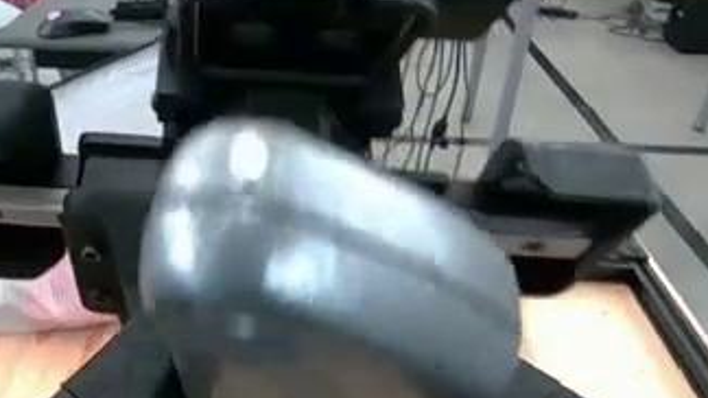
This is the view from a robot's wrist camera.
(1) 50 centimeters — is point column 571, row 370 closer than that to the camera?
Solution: No.
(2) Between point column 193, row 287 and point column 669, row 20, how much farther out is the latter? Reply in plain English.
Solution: Point column 669, row 20 is farther by 380.7 centimeters.
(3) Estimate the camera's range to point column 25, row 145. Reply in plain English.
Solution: Estimated at 15.0 centimeters.
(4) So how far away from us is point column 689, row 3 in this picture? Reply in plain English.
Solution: Somewhere near 372.7 centimeters.
